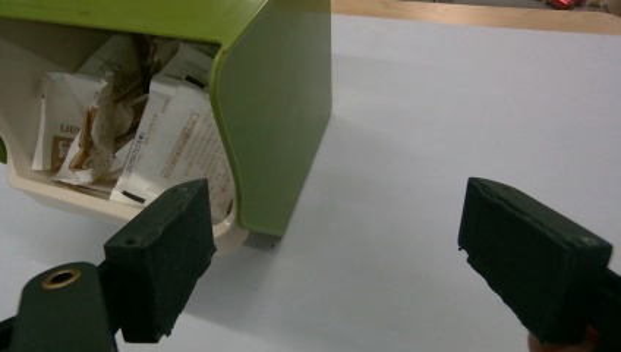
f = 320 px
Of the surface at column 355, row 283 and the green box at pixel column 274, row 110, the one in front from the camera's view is the green box at pixel column 274, row 110.
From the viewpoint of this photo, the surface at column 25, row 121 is 161 millimetres away.
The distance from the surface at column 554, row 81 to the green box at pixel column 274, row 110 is 265 millimetres.
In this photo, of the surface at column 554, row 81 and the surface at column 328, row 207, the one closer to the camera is the surface at column 328, row 207.
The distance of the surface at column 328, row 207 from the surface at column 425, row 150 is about 87 millimetres.
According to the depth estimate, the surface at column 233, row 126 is 111 millimetres from the camera.
